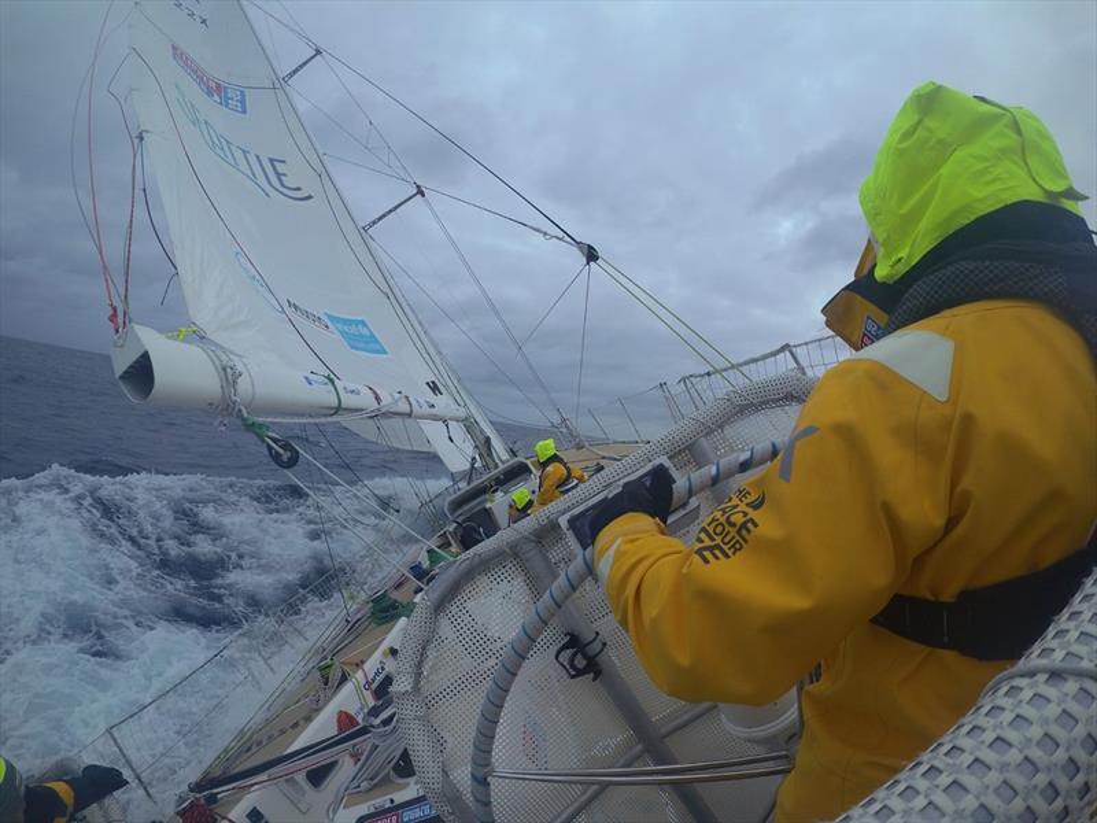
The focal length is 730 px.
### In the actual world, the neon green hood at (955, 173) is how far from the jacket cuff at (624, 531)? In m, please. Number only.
0.628

